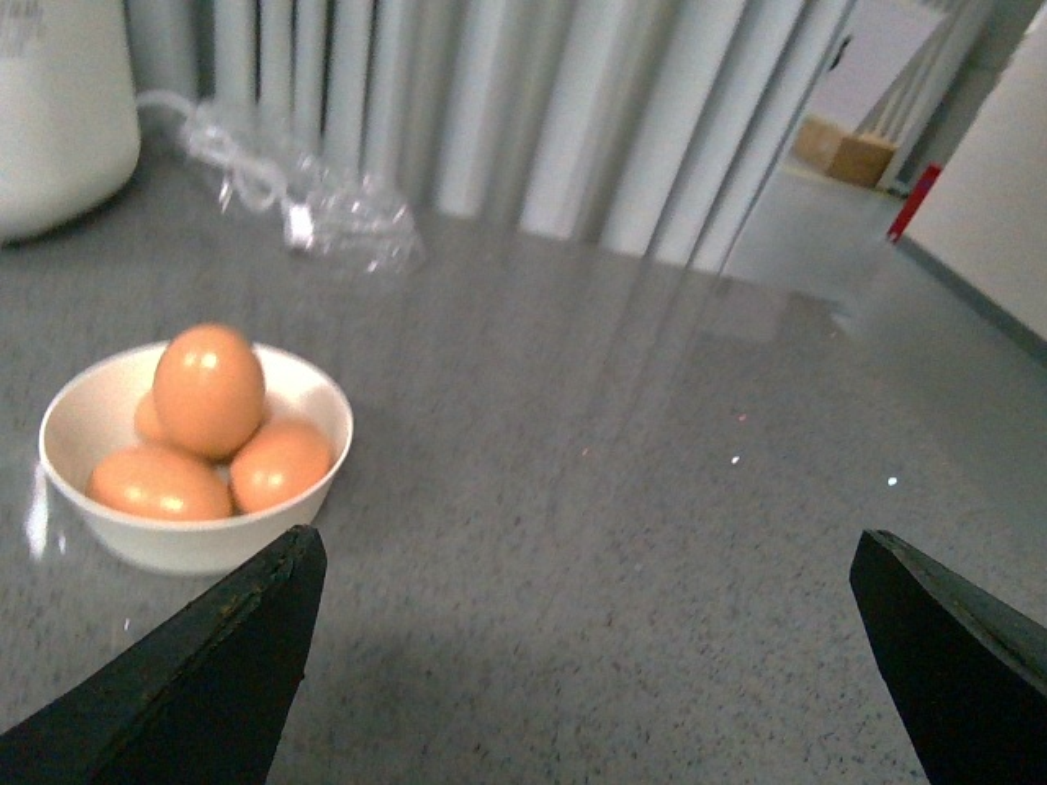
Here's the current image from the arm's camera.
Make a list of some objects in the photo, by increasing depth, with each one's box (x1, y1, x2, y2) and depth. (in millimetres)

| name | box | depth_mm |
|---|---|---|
| brown egg | [87, 445, 232, 522] | 248 |
| brown egg | [154, 324, 265, 460] | 257 |
| brown egg | [229, 419, 332, 514] | 273 |
| white bowl | [39, 343, 353, 574] | 275 |
| brown egg | [134, 391, 169, 443] | 287 |
| white cylindrical container | [0, 0, 141, 244] | 404 |
| clear plastic bag | [137, 90, 424, 273] | 519 |
| white cable | [136, 90, 290, 213] | 553 |

